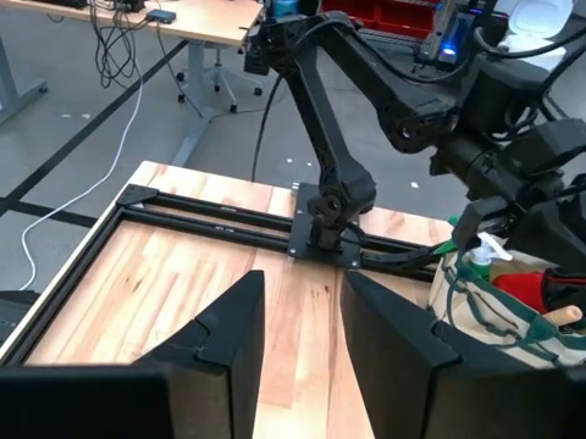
Does the spot at x=76, y=222 or the spot at x=259, y=289 sit farther from the camera?
(a) the spot at x=76, y=222 (b) the spot at x=259, y=289
Answer: (a) the spot at x=76, y=222
Nearer to camera: the spot at x=338, y=232, or the spot at x=574, y=106?
(a) the spot at x=574, y=106 (b) the spot at x=338, y=232
Answer: (b) the spot at x=338, y=232
How far does the camera sit from the spot at x=198, y=149?
(a) 517.7 centimeters (b) 242.8 centimeters
Answer: (b) 242.8 centimeters
Depth of the spot at x=502, y=62 from the viewer?
(a) 41.3 centimeters (b) 74.7 centimeters
Answer: (a) 41.3 centimeters
In this photo, does the spot at x=208, y=346 lie less than 16 centimeters from the point the shot was taken from?
(a) No (b) Yes
Answer: (b) Yes
Roughly how far is the spot at x=76, y=222 from the spot at x=574, y=106 in the actual scene?
(a) 434.8 centimeters (b) 831.2 centimeters (c) 1588.7 centimeters
Answer: (a) 434.8 centimeters
